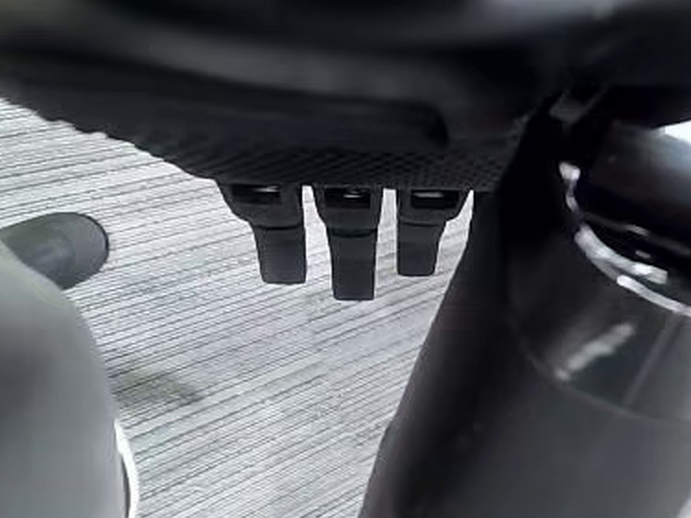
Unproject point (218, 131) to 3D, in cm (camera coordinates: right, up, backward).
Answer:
(-1.5, 1.5, -7.0)

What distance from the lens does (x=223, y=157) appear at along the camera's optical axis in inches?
3.17

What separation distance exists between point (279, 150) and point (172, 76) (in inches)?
0.79

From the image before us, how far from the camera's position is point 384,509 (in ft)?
0.245

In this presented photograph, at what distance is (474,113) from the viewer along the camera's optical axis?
6.1 centimetres

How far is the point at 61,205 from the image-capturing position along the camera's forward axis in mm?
582

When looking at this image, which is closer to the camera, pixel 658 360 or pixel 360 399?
pixel 658 360

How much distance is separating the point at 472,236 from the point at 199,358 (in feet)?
1.885

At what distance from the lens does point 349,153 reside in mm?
77

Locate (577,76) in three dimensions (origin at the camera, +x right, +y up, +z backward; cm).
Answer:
(2.4, 1.8, -5.6)

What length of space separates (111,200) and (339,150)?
0.573m

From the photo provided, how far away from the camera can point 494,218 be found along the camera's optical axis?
6.5cm

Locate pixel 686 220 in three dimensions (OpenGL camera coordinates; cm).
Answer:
(3.7, 0.4, -5.8)

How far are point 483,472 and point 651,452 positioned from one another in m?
0.018

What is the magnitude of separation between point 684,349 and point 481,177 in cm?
4.0

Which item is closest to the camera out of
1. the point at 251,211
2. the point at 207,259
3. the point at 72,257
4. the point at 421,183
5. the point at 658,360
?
the point at 658,360

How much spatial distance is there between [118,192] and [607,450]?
1.992ft

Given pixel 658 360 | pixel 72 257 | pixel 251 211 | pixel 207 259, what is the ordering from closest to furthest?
pixel 658 360 → pixel 251 211 → pixel 72 257 → pixel 207 259

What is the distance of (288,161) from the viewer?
8.1cm

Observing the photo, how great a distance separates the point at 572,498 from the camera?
0.194 feet

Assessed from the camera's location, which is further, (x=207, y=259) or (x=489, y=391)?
(x=207, y=259)

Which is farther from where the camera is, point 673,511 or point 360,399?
point 360,399

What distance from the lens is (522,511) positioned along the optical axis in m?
0.061
